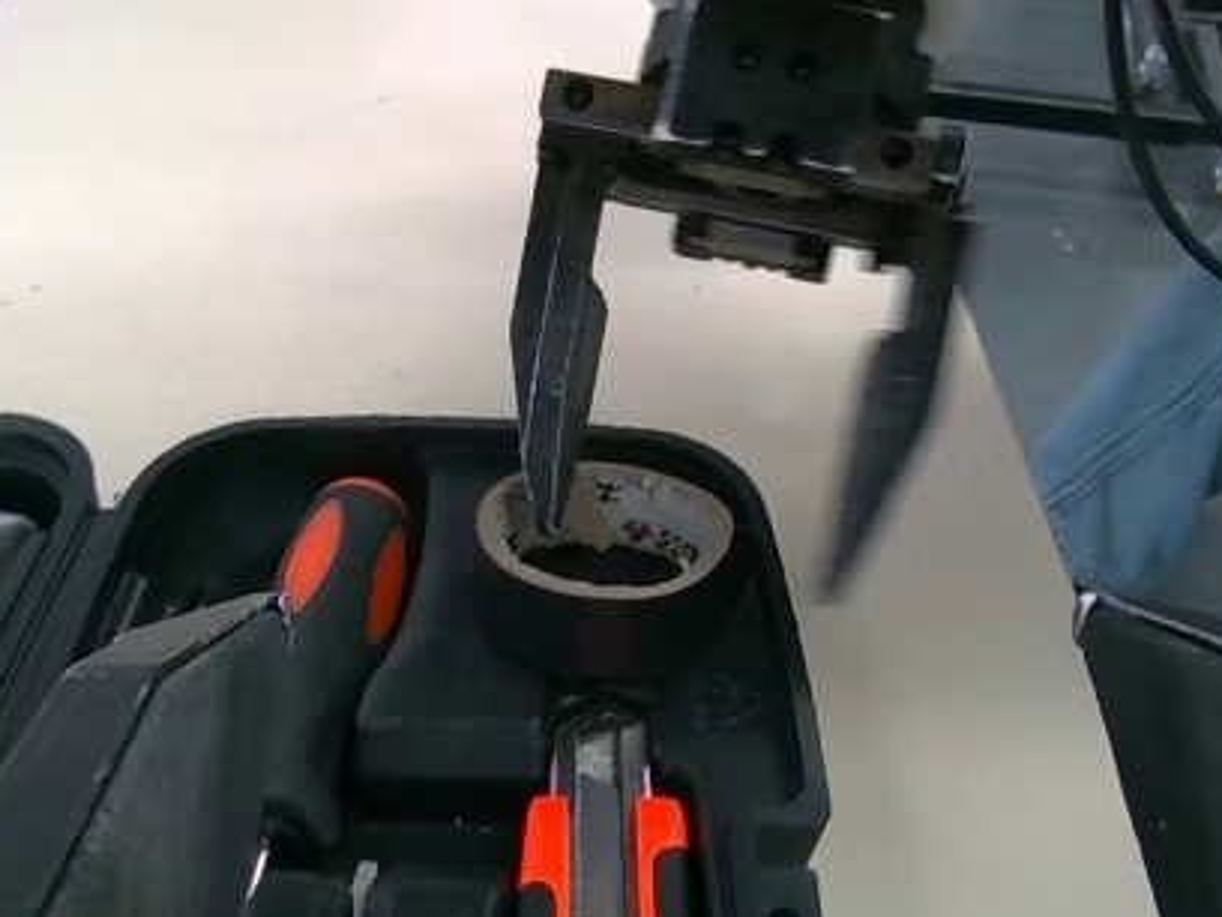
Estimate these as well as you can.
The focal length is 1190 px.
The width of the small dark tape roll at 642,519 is 5 centimetres.
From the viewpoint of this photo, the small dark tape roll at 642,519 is 26 centimetres away.
